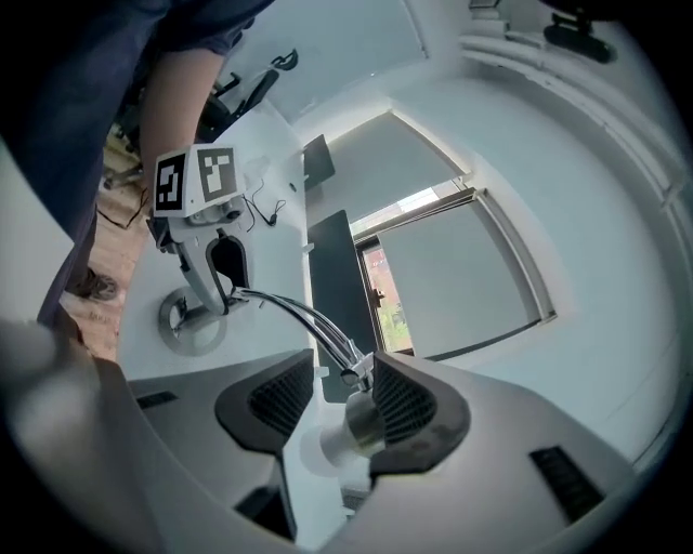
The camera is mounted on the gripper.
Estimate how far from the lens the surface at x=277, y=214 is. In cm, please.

About 70.0cm.

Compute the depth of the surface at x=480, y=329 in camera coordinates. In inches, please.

Looks like 23.0in.

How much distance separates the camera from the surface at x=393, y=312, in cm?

About 88.9cm from the camera.

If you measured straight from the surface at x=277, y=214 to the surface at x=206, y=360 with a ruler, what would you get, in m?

approx 0.634m

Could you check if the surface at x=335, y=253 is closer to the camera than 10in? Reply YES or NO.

NO.

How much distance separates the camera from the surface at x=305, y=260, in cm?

It's about 78.4cm away.

